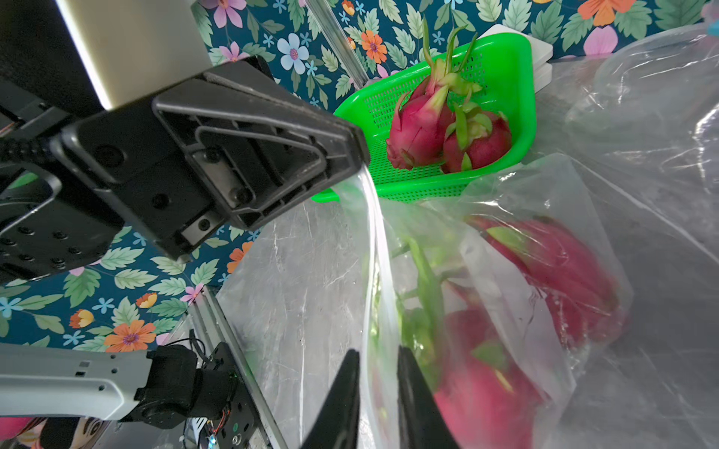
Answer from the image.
How far is it, along the gripper's heading, from the fingertips to the dragon fruit near (478, 142) in inches? A rough figure will do.

~10 inches

Say whether the dragon fruit near (478, 142) is left of the gripper. (Y/N)

N

